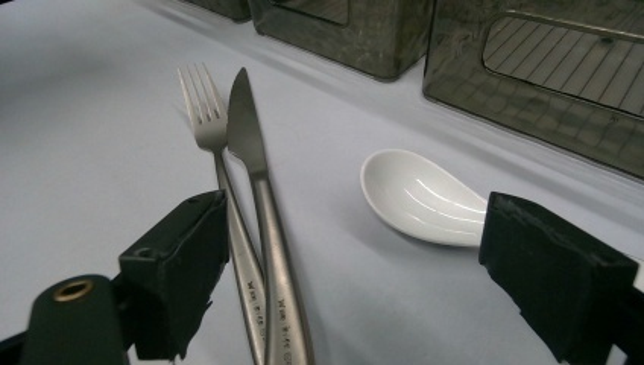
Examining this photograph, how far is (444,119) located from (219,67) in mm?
176

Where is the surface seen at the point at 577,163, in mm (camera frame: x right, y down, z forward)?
(129, -10, 165)

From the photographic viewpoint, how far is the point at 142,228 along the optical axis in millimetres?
167

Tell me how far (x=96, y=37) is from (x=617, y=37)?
403 millimetres

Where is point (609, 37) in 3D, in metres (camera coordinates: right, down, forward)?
(0.115, -0.058, 0.131)

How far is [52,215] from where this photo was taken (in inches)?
7.04

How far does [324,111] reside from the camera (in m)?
0.212

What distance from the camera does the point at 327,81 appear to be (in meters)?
0.235

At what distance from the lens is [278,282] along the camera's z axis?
0.135 metres

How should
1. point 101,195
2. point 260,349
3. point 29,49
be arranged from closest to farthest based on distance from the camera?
point 260,349
point 101,195
point 29,49

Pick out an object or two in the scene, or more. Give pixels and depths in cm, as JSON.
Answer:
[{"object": "knife", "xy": [248, 137], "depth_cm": 19.8}, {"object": "fork", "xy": [207, 120], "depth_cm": 21.8}, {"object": "white ceramic spoon", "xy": [418, 198], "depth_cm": 14.8}]

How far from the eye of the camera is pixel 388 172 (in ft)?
0.504

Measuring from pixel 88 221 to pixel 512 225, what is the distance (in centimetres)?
19.4

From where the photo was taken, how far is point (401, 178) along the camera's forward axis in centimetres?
15.4

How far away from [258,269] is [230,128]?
99 millimetres

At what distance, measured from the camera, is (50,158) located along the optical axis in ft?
0.690

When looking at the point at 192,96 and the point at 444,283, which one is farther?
the point at 192,96

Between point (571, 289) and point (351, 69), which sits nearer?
point (571, 289)
